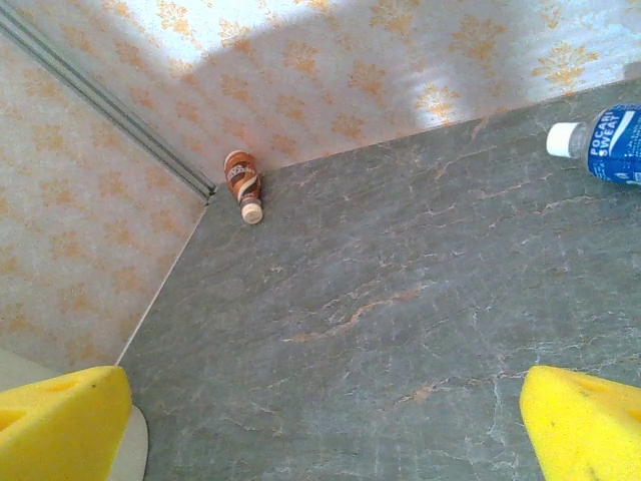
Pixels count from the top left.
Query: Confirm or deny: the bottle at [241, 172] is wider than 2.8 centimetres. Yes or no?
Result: yes
